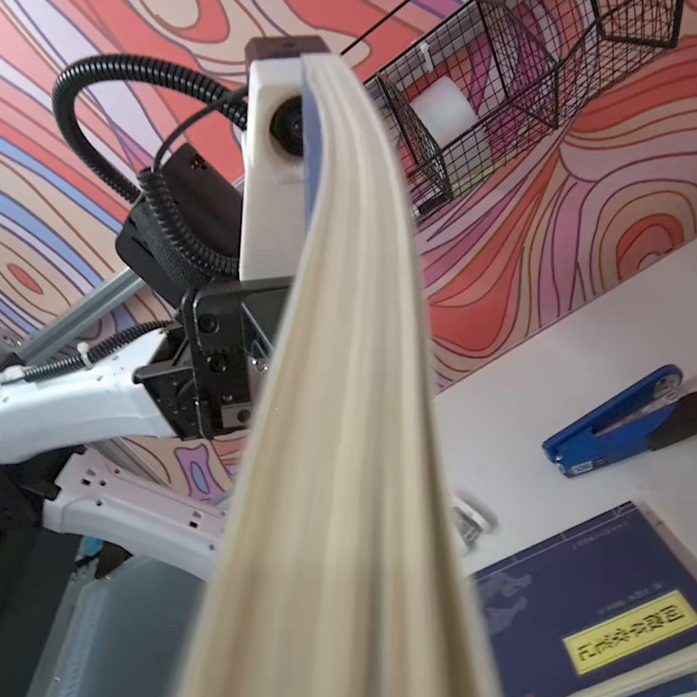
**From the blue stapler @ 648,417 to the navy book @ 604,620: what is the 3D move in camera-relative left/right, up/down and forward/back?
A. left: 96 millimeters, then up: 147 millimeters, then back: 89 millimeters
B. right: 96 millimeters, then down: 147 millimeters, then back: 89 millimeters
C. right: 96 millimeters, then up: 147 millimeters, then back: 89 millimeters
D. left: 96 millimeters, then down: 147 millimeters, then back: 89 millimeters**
D

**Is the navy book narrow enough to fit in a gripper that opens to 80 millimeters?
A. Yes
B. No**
B

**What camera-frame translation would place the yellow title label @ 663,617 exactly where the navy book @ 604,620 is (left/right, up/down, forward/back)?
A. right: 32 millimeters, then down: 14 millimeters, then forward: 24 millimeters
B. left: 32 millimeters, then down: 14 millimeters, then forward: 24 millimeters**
B

